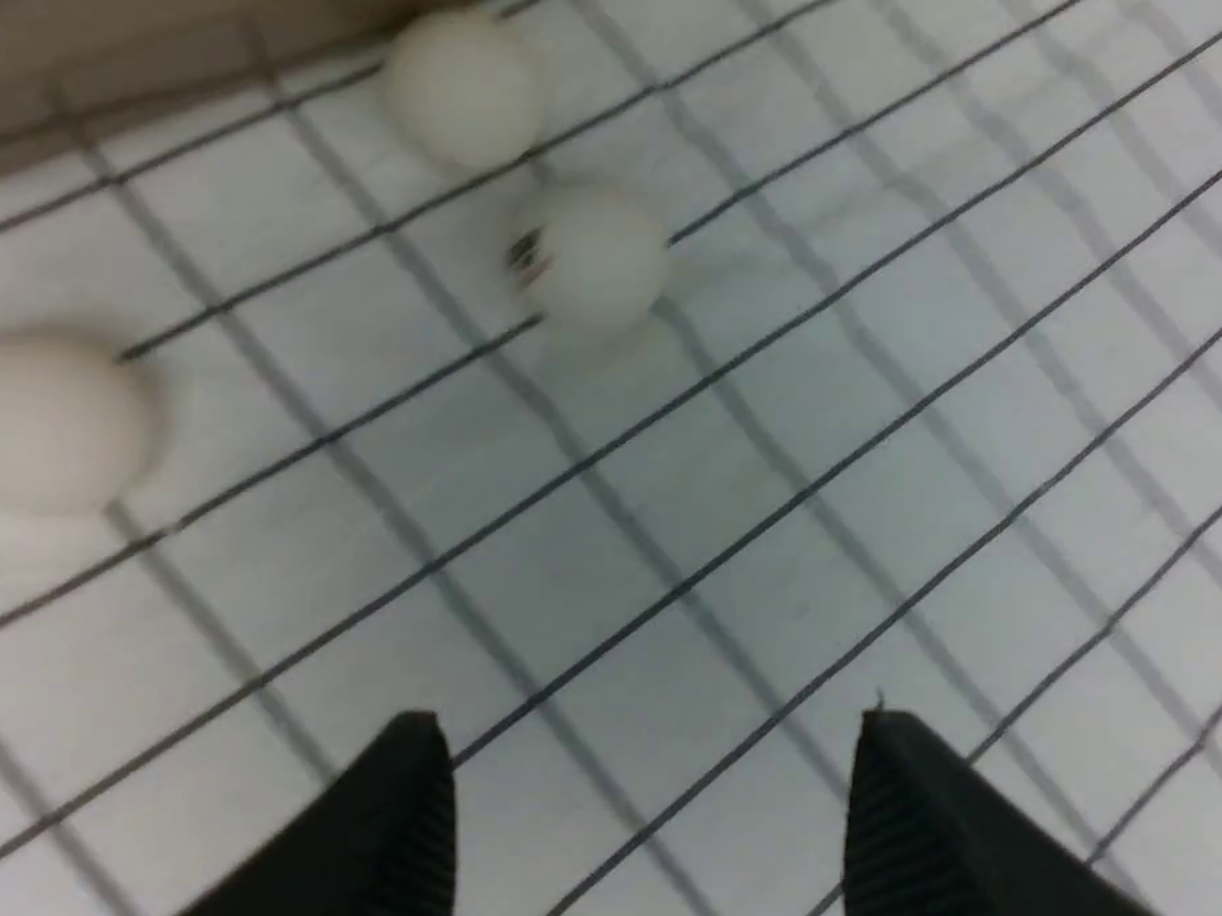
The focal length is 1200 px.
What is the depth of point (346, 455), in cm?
27.7
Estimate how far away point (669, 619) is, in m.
0.292
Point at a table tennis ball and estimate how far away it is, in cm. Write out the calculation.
Location: (46, 412)
Edge pixels: (48, 330), (48, 514)
Apparent size = 514 - 330 = 184 px
Physical size ≈ 3.6 cm
Distance from the camera = focal length × physical size / apparent size = 1200 × 3.6 / 184 = 23.5 cm
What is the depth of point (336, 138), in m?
0.301
